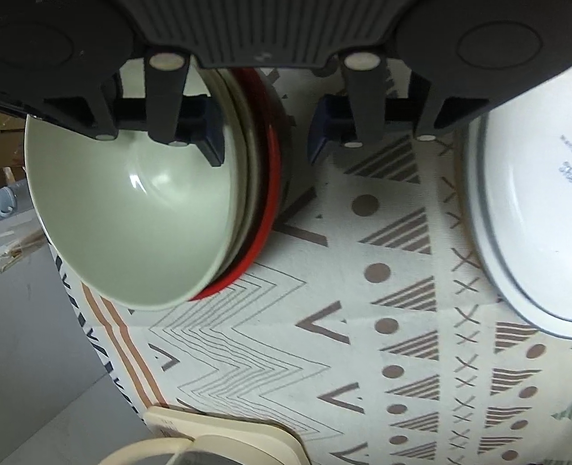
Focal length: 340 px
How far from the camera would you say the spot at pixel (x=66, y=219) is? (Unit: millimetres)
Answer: 175
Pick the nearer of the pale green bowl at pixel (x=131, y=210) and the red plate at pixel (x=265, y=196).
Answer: red plate
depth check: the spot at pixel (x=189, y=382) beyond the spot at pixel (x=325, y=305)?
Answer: Yes.
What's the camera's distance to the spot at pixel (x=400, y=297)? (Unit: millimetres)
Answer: 221
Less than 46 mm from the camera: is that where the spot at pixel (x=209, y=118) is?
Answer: No.
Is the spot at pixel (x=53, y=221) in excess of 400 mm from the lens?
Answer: No.
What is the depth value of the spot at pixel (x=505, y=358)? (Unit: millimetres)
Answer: 205
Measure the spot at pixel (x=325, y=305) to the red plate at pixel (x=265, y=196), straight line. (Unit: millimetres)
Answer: 131
